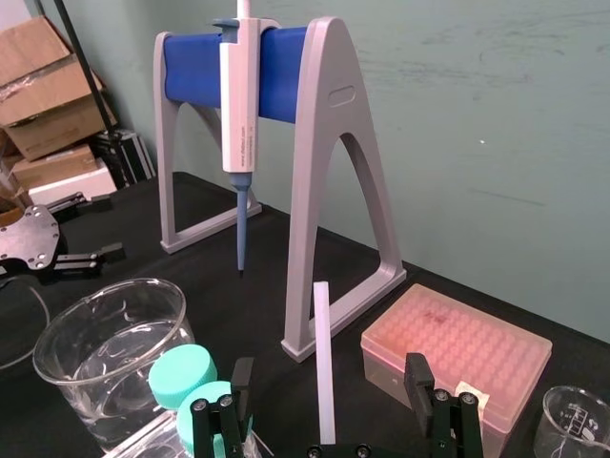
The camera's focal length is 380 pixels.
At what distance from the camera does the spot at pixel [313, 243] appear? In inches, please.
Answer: 12.1 in, roughly.
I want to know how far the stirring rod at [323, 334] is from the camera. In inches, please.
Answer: Close to 6.7 in.
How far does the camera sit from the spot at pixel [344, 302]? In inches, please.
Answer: Estimated at 15.3 in.
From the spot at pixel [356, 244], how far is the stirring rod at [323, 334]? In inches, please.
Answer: 13.3 in or so.
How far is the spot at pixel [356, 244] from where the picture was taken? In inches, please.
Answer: The depth is 19.8 in.
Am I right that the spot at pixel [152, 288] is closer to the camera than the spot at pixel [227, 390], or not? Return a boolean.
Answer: false
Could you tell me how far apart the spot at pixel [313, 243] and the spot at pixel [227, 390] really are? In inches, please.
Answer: Just about 5.8 in.
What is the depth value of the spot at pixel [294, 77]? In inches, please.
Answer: Its depth is about 11.3 in.
